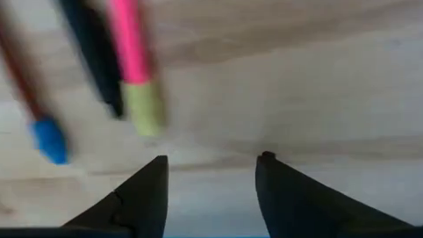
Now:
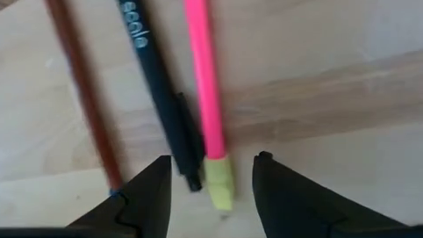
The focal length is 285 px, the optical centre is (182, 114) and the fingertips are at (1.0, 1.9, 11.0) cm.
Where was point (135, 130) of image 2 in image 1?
[51, 55]
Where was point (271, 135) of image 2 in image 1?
[196, 55]
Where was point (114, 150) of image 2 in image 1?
[30, 80]
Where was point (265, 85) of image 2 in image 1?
out of view
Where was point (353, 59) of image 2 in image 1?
out of view
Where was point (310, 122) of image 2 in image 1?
[237, 40]
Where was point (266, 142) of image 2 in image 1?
[191, 63]
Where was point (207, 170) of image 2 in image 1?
[129, 96]
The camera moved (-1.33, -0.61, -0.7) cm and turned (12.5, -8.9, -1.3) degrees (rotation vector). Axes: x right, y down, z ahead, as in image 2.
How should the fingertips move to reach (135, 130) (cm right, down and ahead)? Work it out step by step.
Match in image 1: (51, 55)
Lens distortion: small
With the camera's turn undone = (51, 55) rotated by (-12.5, 8.9, 1.3) degrees = (104, 117)
Shift in x = 104 - 135 = -31 px
Pixels from centre = 104 - 182 = -78 px
Depth = (focal length * move right - pixels from centre * move ahead) / shift = (285 * (-1.33) - (-78) * (-0.7)) / (-31) = (-379.05 - 54.6) / (-31) = -433.65 / (-31) = 14.0 cm
Right of the camera = (x - centre x) * depth / focal length = (135 - 182) * 14.0 / 285 = -2.3 cm
Down from the camera = (y - centre y) * depth / focal length = (130 - 114) * 14.0 / 285 = 0.8 cm
Offset = (right, down, depth) - fingertips = (-2.3, 0.8, 14.0) - (1.0, 1.9, 11.0) = (-3.3, -1.1, 3.0) cm
Between the fingers? no
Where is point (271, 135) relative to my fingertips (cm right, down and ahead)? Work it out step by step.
Match in image 1: (196, 55)
Lens distortion: small
With the camera's turn undone = (196, 55) rotated by (-12.5, 8.9, 1.3) degrees = (241, 118)
Shift in x = 241 - 271 = -30 px
Pixels from centre = 241 - 182 = 59 px
Depth = (focal length * move right - pixels from centre * move ahead) / shift = (285 * (-1.33) - 59 * (-0.7)) / (-30) = (-379.05 - (-41.3)) / (-30) = -337.75 / (-30) = 11.3 cm
Right of the camera = (x - centre x) * depth / focal length = (271 - 182) * 11.3 / 285 = 3.5 cm
Down from the camera = (y - centre y) * depth / focal length = (135 - 114) * 11.3 / 285 = 0.8 cm
Offset = (right, down, depth) - fingertips = (3.5, 0.8, 11.3) - (1.0, 1.9, 11.0) = (2.5, -1.1, 0.3) cm
Between the fingers? maybe
